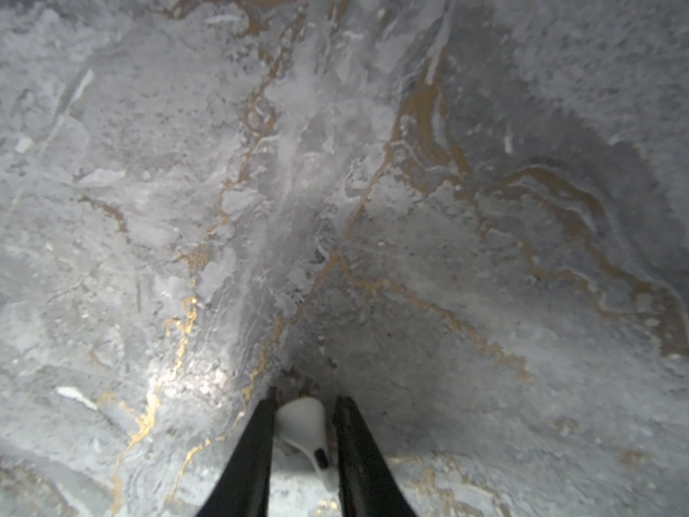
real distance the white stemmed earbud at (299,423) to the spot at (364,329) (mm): 34
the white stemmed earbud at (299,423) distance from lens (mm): 91
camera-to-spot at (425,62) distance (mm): 88
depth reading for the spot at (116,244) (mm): 83
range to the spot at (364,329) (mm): 96
